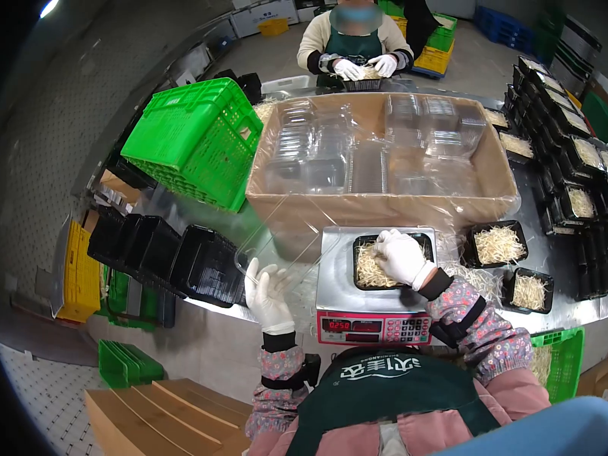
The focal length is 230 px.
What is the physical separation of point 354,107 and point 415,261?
24.05 inches

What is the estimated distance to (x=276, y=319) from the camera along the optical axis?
37.0cm

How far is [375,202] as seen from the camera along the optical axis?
526mm

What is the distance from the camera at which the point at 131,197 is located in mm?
1157

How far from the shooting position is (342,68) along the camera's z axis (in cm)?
75.2

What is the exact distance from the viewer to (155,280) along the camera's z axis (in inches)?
22.64

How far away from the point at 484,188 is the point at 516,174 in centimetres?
25.1

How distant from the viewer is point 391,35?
28.63 inches

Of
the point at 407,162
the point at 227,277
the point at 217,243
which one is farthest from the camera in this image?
the point at 407,162

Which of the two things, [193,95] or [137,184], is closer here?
[193,95]

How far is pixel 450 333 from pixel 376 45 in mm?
1111

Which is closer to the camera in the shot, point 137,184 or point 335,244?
point 335,244

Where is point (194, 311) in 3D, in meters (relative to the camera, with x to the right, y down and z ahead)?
(-0.795, 0.586, 1.470)

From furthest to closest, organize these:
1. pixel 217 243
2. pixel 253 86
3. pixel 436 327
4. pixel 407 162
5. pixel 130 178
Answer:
pixel 253 86 → pixel 130 178 → pixel 407 162 → pixel 217 243 → pixel 436 327

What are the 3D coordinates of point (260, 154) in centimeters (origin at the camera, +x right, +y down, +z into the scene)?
(-13.6, -22.5, 68.6)

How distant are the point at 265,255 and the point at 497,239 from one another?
69.2 cm

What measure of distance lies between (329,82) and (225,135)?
694mm

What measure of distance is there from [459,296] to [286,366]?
0.310 meters

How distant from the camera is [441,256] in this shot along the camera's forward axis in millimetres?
591

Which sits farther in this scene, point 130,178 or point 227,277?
point 130,178

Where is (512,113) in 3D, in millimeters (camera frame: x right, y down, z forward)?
(975, -560, 676)

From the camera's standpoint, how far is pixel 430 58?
1.684 meters

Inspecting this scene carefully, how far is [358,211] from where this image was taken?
0.562 m
